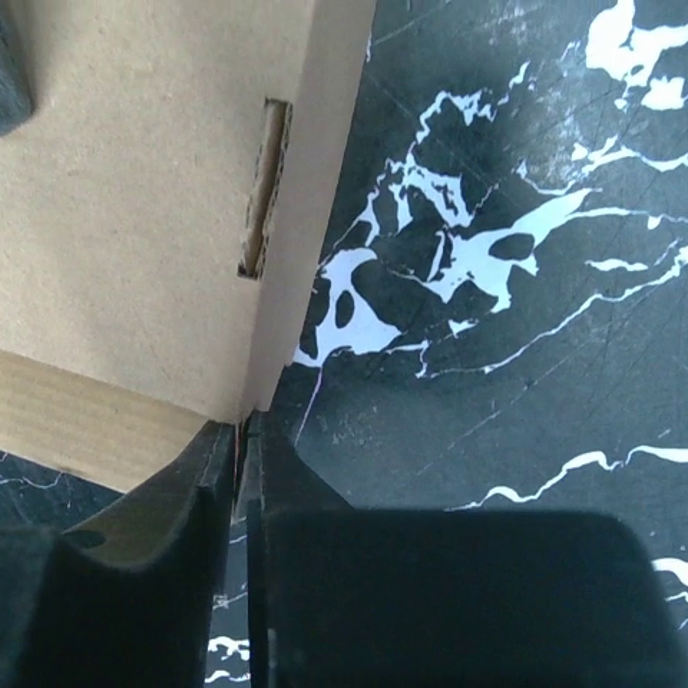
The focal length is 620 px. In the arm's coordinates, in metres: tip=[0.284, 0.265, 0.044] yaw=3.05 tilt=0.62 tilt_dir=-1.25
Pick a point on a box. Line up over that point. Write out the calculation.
Box: pixel (36, 285)
Spot straight below the gripper: (269, 384)
Error right in the image ≈ -0.032 m
Error up in the image ≈ 0.038 m
Image right, in the arm's axes = (cos(yaw), sin(yaw)) = (cos(3.05), sin(3.05)) = (-0.996, 0.091)
Image up, in the arm's axes = (-sin(yaw), cos(yaw)) = (-0.091, -0.996)
Move = error right × image right + error up × image up = -0.032 × (-0.996, 0.091) + 0.038 × (-0.091, -0.996) = (0.028, -0.041) m
Target = tip + move = (0.284, 0.265) + (0.028, -0.041) = (0.312, 0.224) m
Distance to move = √(0.028² + (-0.041)²) = 0.050 m
Already lined up (within 0.02 m)? 0.050 ≥ 0.02, so no
